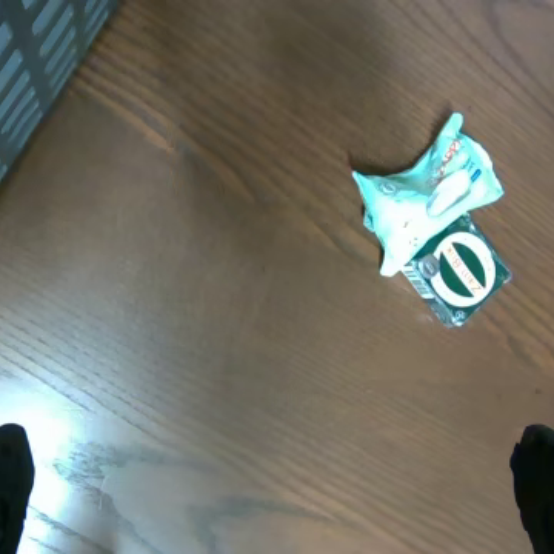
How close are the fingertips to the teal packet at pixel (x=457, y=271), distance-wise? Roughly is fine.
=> 317 mm.
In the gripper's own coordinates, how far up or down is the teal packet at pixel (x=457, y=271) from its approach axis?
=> Down by 88 mm.
